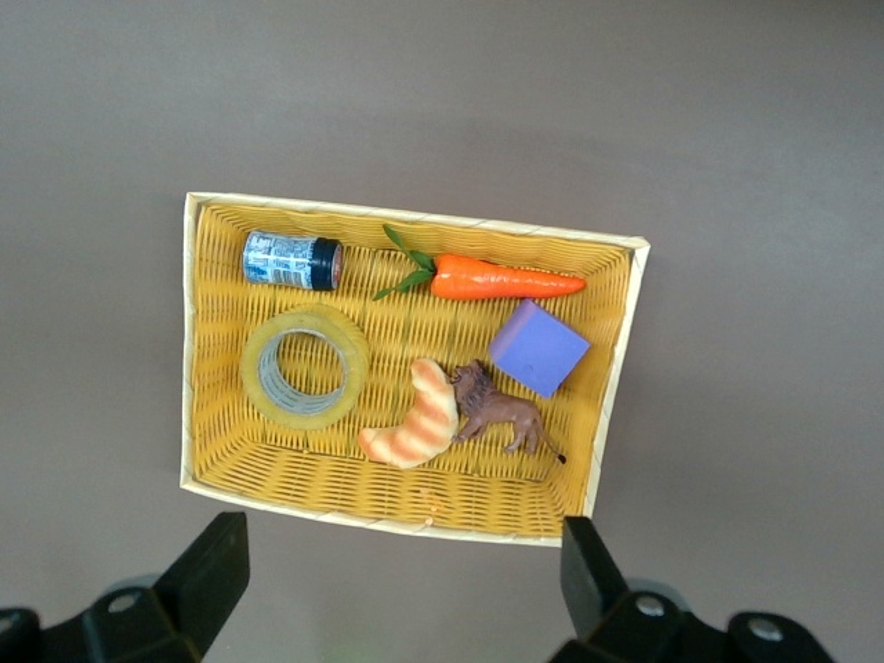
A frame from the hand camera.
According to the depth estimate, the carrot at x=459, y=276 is 48.0 centimetres from the camera.
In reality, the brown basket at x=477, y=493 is 37.9 centimetres wide.
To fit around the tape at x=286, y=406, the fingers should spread 11.5 centimetres.
